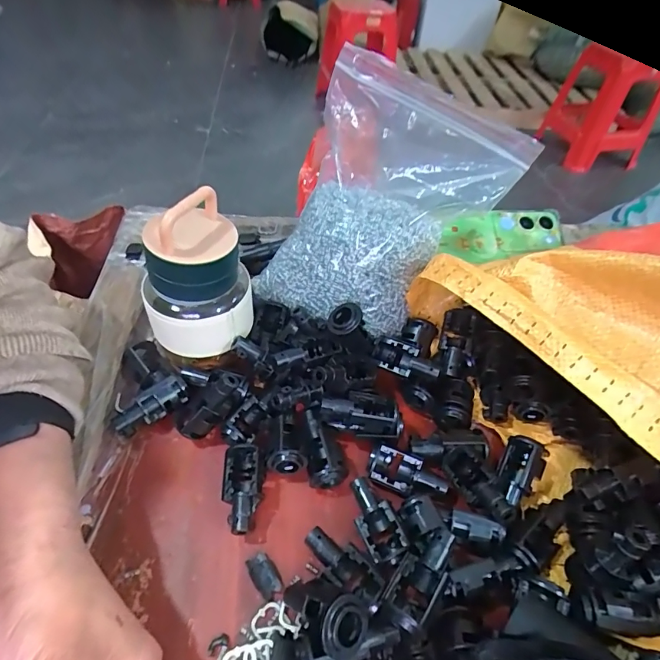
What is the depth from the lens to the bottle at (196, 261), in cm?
30.2
